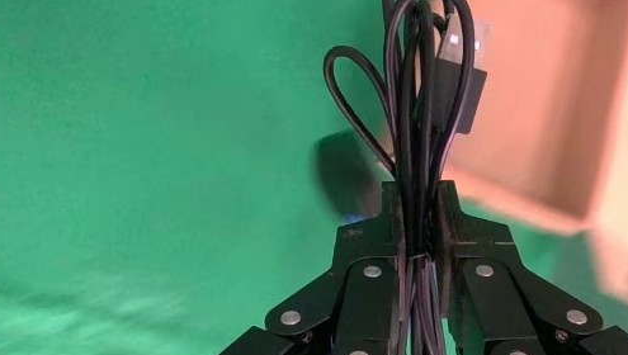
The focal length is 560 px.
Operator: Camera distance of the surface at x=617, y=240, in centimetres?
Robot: 47.9 cm
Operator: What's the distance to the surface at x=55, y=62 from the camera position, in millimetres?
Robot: 384 mm
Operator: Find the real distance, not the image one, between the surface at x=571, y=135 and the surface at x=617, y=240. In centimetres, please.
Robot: 10.8 cm
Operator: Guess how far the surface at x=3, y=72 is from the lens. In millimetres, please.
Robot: 376 mm
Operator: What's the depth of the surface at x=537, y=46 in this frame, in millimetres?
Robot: 477 mm
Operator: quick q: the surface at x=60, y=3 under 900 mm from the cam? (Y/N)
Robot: Y
